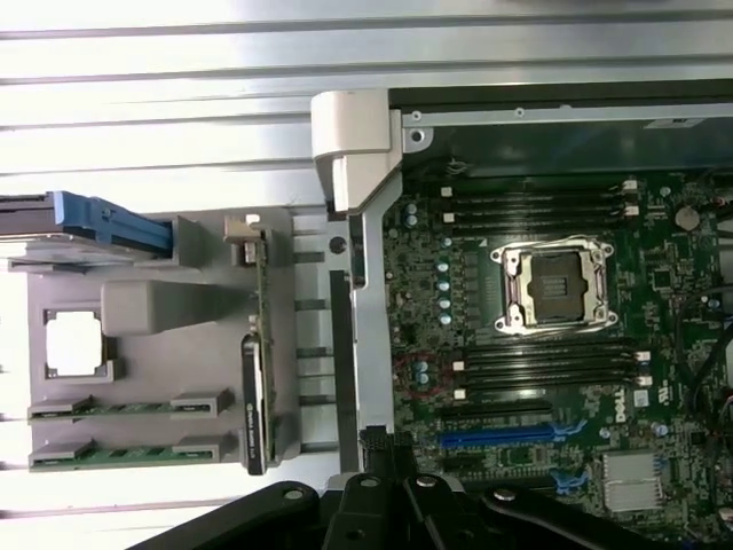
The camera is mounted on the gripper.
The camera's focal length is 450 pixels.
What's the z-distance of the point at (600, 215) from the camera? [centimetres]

36.5 cm

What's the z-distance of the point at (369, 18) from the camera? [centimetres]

38.7 cm

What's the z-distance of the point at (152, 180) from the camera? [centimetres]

38.0 cm

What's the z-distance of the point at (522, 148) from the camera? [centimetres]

29.8 cm

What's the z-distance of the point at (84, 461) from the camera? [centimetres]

34.6 cm

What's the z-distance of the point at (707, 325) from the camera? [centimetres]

36.8 cm

